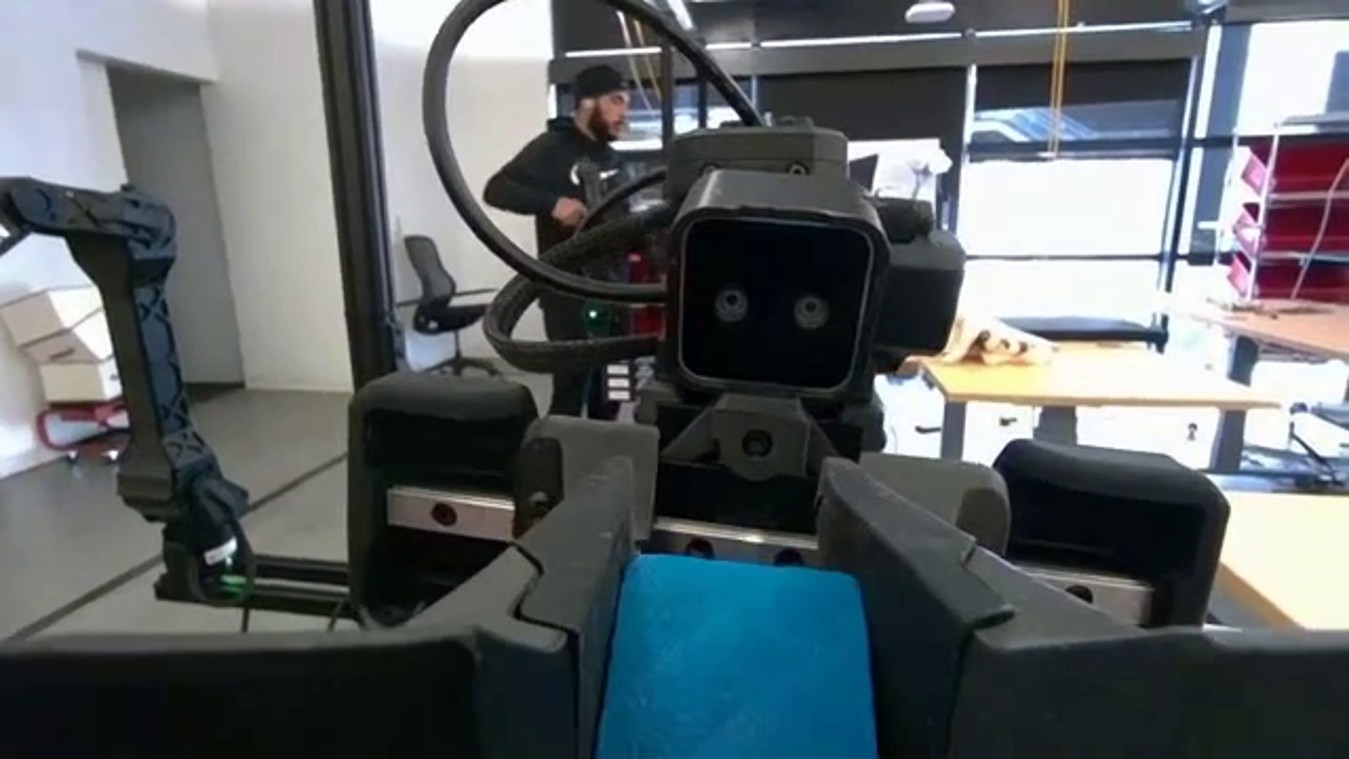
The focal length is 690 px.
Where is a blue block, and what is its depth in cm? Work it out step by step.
Position in the image: (738, 660)
Endpoints: (612, 656), (867, 656)
Apparent span = 867 - 612 = 255 px
True span: about 2.9 cm
Depth = focal length * true span / apparent span = 690 * 2.9 / 255 = 7.8 cm
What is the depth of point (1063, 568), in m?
0.14
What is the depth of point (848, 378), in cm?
15.8
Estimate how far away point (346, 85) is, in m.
0.55
